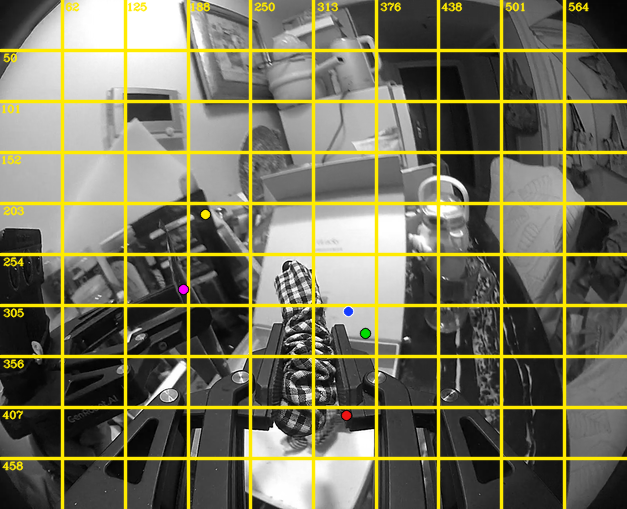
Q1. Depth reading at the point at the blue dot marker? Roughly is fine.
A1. 307 mm.

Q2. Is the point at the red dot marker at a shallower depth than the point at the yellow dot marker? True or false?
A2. True.

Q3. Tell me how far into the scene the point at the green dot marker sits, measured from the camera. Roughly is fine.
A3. 289 mm.

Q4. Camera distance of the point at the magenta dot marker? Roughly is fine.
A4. 137 mm.

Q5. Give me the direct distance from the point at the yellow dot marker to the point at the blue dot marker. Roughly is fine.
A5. 267 mm.

